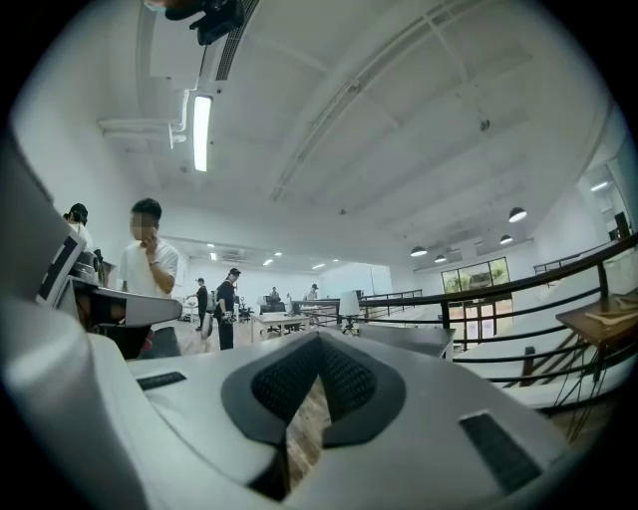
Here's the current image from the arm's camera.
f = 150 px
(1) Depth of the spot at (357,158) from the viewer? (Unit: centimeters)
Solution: 244.6cm
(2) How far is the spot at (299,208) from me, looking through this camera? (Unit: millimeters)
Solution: 3615mm
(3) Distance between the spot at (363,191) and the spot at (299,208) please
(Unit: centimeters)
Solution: 160.1cm
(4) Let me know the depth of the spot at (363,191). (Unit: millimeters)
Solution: 3349mm
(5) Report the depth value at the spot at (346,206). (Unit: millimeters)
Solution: 3911mm
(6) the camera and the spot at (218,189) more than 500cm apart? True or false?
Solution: false
